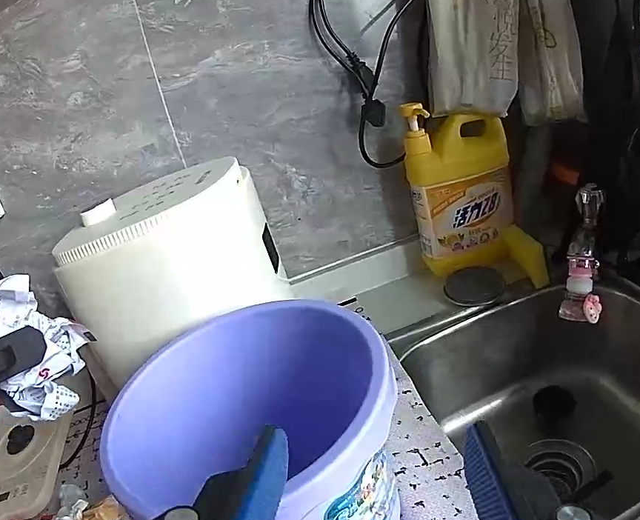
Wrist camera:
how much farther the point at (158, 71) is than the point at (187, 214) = 15.7 centimeters
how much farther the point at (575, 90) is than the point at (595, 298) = 10.9 centimeters
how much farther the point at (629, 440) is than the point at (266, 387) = 7.8 centimeters
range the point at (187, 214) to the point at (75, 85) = 30.8 centimeters
